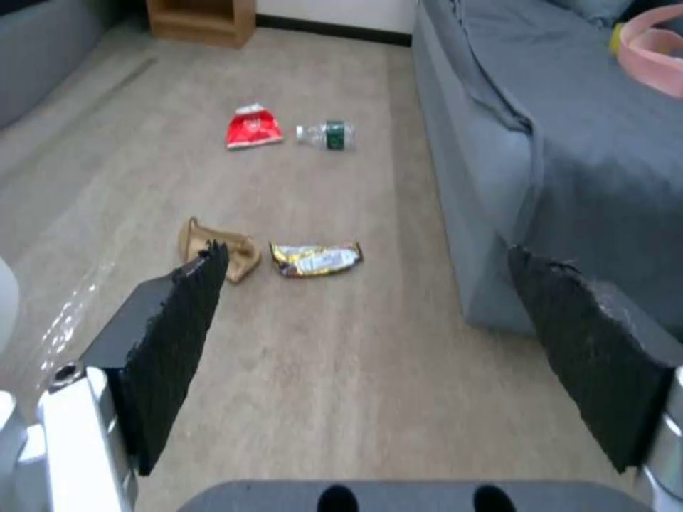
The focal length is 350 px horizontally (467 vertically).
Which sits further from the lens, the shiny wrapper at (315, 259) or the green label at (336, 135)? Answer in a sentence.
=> Of the two, the green label at (336, 135) and the shiny wrapper at (315, 259), the farther is the green label.
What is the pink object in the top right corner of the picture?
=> It is a pink, curved, band-like object resting on the grey furniture.
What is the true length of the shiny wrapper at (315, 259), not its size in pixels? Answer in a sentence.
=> In the real world, the longest dimension of the shiny wrapper at (315, 259) is about 19.1 cm.
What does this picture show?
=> It shows a robot gripper's view of a room with some litter scattered on the floor beside a grey sofa or bed.
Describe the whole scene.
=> Several pieces of litter lie on a beige floor between pieces of grey furniture, with a wooden piece of furniture against the far wall. The litter includes a red packet, a clear bottle, a shiny wrapper and a crumpled brown item. Two dark gripper fingers reach in from the left and right.
